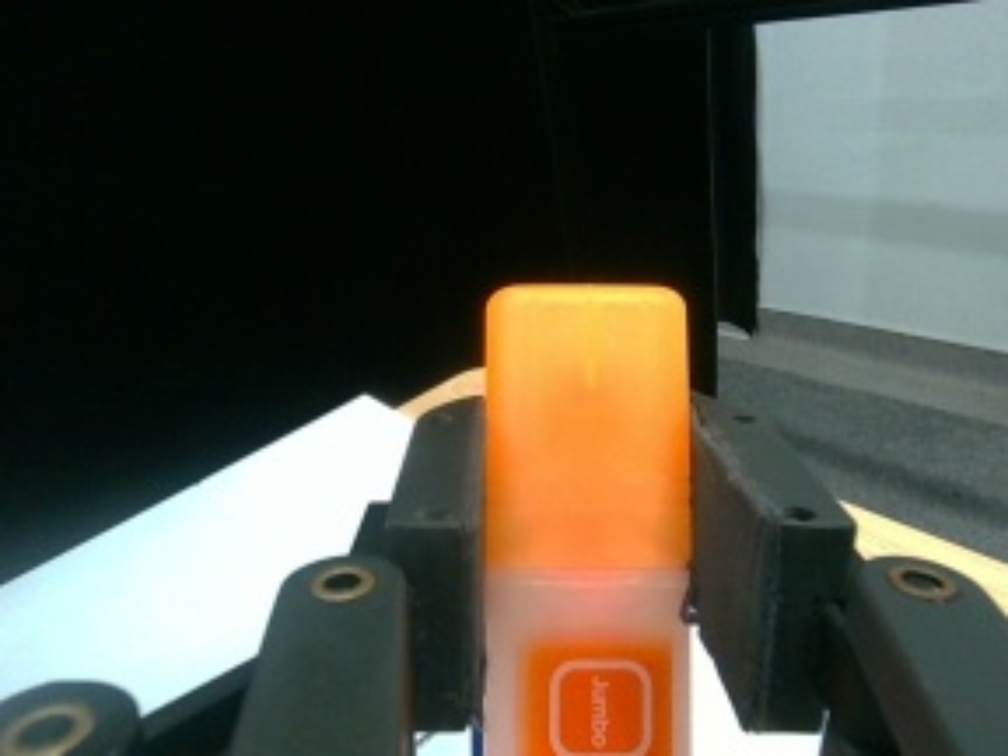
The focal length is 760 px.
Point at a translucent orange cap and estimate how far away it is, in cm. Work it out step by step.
Position in the image: (586, 341)
Endpoints: (488, 427), (687, 427)
Size in the image = 687 - 488 = 199 px
Real size ≈ 2.5 cm
Depth = focal length · real size / size in the image = 760 · 2.5 / 199 = 9.5 cm
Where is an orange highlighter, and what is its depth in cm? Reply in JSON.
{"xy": [586, 537], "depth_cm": 9.1}
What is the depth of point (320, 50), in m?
0.886
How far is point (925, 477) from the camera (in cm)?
131.1
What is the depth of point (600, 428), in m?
0.093
